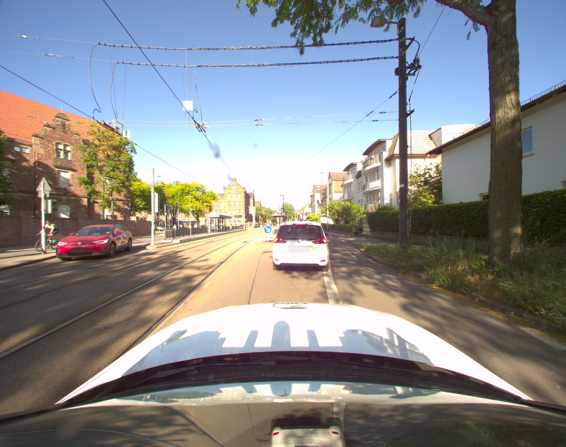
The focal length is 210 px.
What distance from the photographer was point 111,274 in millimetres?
6886

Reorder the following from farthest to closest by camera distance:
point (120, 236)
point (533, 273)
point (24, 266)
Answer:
point (120, 236) > point (24, 266) > point (533, 273)

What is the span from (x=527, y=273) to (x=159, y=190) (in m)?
62.6

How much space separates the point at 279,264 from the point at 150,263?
568cm

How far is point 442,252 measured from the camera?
568cm

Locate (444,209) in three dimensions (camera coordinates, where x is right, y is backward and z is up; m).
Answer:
(7.71, -10.34, 0.63)

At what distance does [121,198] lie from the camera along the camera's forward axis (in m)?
37.5

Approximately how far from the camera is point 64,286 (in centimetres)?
560

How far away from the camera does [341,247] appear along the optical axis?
1366cm

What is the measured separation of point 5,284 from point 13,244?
14.0 m

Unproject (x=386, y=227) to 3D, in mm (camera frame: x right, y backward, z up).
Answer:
(7578, -16114, -360)

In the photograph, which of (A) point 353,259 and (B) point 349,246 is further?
(B) point 349,246

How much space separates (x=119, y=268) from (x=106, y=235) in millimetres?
4198

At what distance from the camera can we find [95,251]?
33.0 ft

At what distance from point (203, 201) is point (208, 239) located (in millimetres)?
36944

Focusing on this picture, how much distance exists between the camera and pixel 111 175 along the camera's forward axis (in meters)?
30.3

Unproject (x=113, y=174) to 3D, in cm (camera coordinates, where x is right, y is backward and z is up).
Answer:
(-2478, -3029, 674)

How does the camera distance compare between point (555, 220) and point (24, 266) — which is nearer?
point (555, 220)

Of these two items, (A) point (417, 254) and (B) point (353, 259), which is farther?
(B) point (353, 259)

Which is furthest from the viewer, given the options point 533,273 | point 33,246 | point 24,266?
point 33,246

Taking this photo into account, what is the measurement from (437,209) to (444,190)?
7779 millimetres

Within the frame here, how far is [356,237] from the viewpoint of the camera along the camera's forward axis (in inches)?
812

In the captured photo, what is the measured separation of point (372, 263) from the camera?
816 cm
